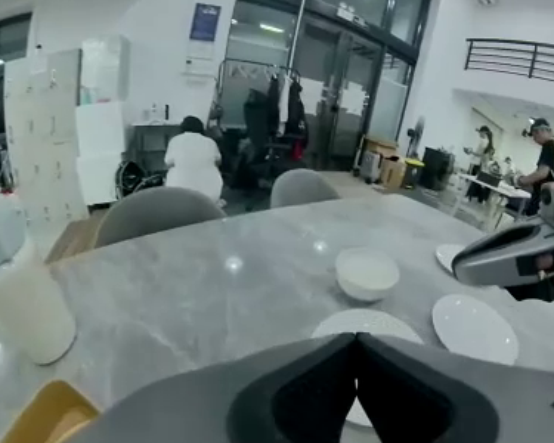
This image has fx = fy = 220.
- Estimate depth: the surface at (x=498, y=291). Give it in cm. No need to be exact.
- Approx. 29 cm.
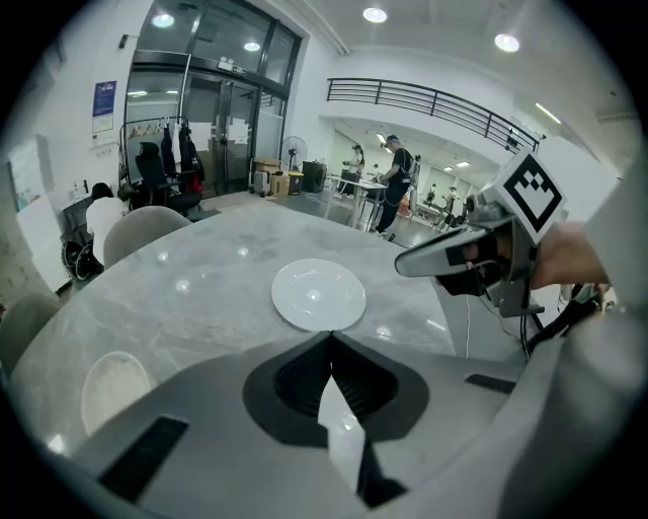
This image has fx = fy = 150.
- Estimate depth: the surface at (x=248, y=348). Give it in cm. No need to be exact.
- Approx. 16 cm.
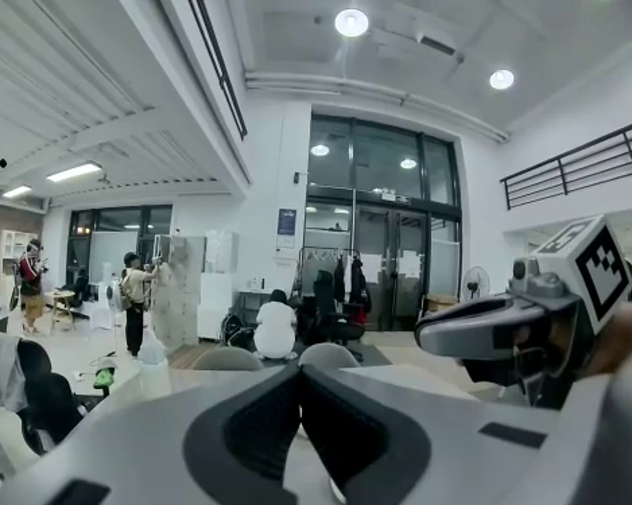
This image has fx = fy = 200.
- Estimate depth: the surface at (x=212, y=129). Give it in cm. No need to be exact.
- Approx. 175 cm.
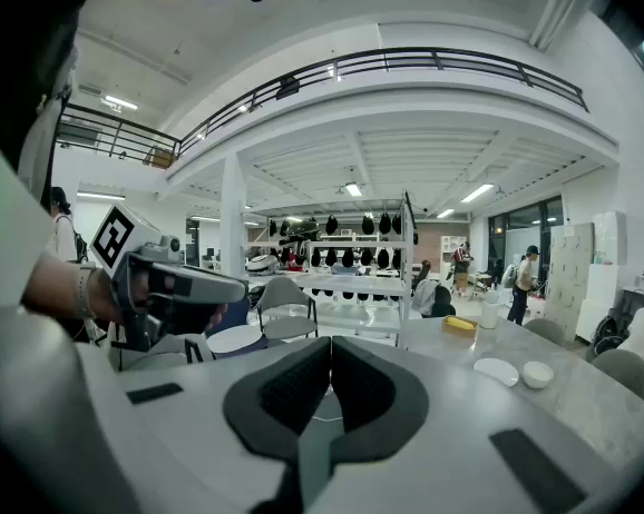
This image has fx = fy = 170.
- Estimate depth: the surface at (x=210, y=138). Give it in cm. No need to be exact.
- Approx. 193 cm.
